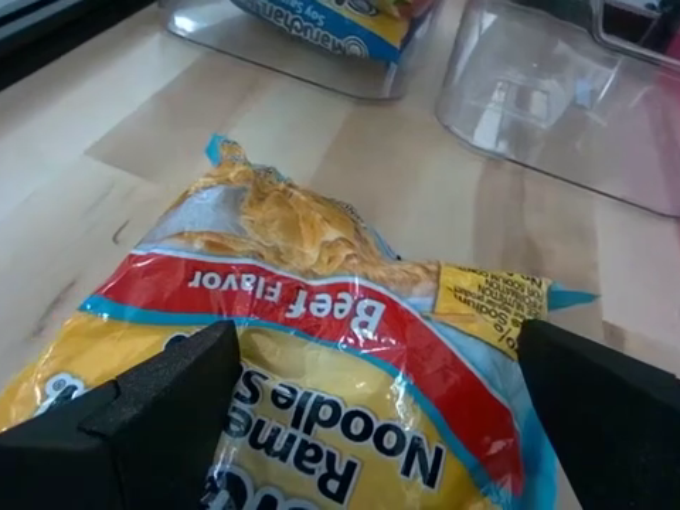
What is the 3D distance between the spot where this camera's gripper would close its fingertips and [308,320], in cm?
1.8

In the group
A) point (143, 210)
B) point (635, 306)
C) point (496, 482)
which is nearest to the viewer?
point (496, 482)

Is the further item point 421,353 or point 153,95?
point 153,95

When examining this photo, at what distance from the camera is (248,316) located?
0.111 meters

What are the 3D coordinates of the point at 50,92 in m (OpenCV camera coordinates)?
(-0.119, -0.066, 0.186)

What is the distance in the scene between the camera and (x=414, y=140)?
0.216 meters

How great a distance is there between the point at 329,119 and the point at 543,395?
15.5 centimetres

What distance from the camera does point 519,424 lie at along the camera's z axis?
0.102m

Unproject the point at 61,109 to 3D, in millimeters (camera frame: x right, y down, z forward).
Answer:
(-111, -58, 181)

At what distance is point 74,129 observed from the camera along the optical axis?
0.176 m

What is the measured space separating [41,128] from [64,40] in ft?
0.212

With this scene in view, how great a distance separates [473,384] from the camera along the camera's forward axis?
0.102m

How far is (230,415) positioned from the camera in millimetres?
97

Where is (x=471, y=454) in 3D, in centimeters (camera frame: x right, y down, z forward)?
(2.8, 4.2, 9.7)

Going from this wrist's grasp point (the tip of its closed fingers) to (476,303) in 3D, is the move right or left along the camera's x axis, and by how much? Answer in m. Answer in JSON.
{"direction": "right", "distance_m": 0.025}

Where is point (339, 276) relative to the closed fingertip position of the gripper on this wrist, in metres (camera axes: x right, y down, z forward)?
(-0.010, -0.015, 0.007)

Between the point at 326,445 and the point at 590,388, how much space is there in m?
0.052

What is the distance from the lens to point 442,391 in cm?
10.0

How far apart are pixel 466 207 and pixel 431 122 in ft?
0.187

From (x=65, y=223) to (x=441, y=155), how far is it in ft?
0.509

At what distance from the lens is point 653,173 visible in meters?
0.234

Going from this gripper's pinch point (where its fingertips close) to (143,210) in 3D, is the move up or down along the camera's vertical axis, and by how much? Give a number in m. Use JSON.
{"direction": "up", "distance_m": 0.036}

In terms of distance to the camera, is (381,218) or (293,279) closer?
(293,279)

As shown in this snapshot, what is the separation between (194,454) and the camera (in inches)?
3.27

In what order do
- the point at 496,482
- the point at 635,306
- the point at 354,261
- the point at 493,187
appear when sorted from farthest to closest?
the point at 493,187 > the point at 635,306 > the point at 354,261 > the point at 496,482

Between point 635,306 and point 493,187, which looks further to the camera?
point 493,187

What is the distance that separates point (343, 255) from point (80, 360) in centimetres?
6.8
